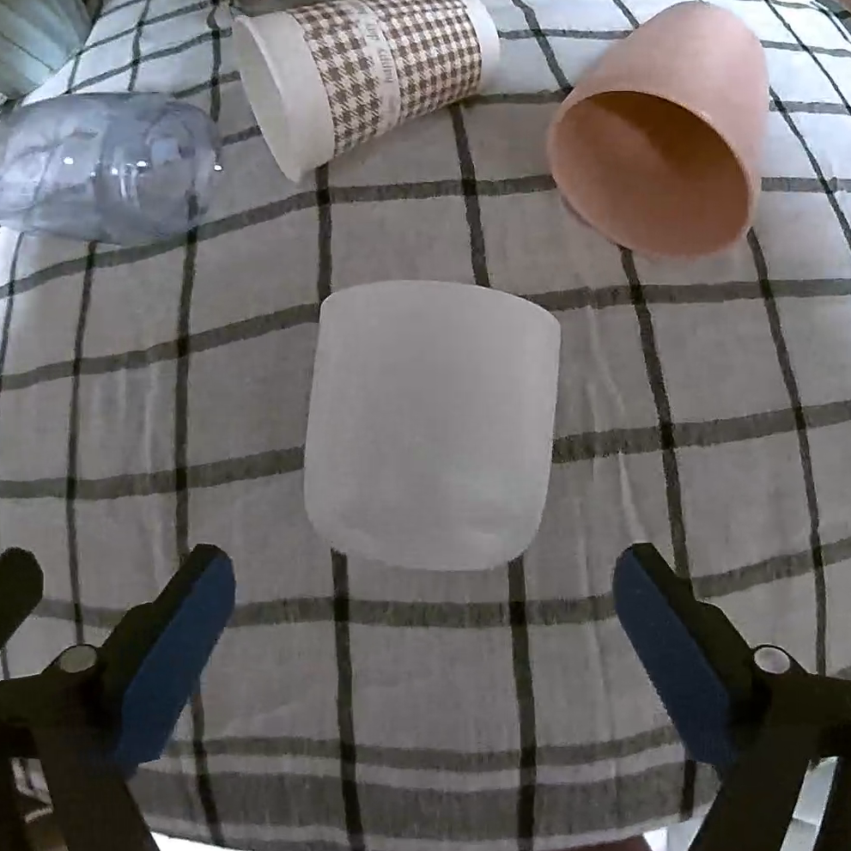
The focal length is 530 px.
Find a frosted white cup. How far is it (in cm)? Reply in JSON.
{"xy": [434, 382], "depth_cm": 11.8}
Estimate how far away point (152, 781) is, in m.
0.158
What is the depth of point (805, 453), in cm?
16.1
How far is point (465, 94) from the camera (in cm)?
19.6
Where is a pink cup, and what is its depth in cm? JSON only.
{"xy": [653, 145], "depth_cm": 18.4}
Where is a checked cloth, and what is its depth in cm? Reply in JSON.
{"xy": [821, 413], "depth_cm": 16.3}
